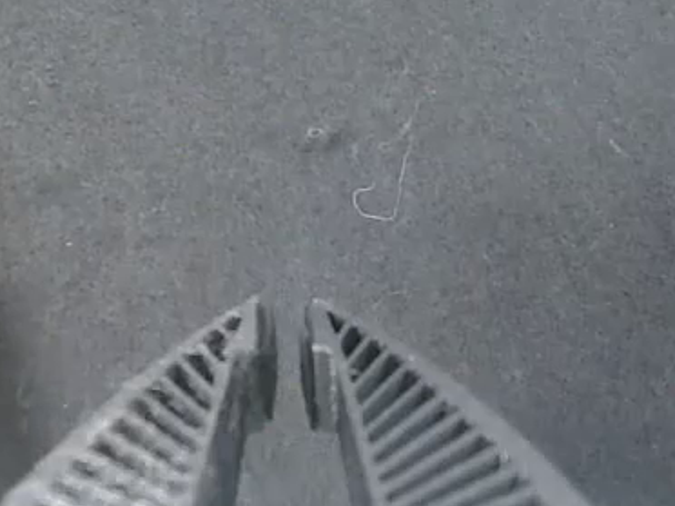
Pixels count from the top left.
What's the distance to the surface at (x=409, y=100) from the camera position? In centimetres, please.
19.4 centimetres

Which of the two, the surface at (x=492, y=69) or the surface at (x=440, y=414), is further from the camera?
The surface at (x=492, y=69)

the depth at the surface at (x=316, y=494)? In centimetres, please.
17.5 centimetres

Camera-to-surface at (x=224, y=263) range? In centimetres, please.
19.0 centimetres

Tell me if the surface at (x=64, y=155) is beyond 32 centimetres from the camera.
No

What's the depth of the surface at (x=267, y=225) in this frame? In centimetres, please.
19.1 centimetres

